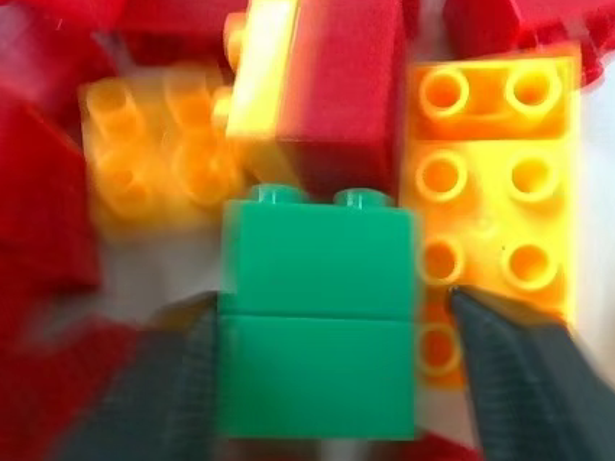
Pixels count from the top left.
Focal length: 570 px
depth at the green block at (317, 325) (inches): 3.6
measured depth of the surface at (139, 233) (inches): 4.7
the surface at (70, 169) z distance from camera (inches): 4.4
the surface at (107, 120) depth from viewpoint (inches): 4.4
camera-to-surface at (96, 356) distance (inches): 4.1
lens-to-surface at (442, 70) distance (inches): 4.3
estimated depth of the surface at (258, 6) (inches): 4.0
